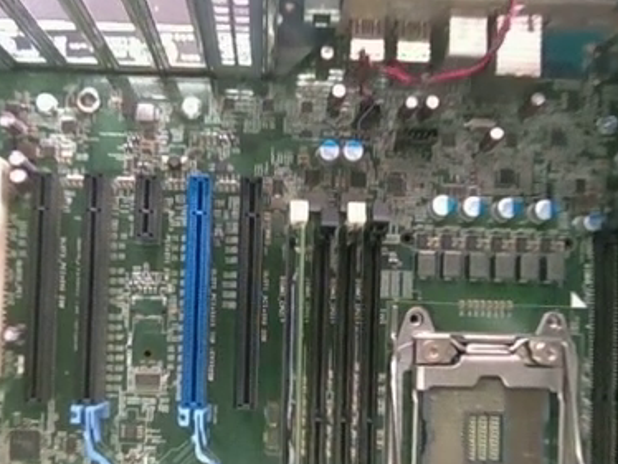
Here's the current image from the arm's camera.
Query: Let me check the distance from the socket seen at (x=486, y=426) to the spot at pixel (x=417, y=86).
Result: 14.3 centimetres
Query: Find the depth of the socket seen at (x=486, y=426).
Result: 26.1 centimetres
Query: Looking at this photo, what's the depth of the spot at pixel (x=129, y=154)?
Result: 26.8 centimetres
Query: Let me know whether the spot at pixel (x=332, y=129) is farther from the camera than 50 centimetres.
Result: no
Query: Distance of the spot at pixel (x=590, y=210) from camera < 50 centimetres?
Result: yes
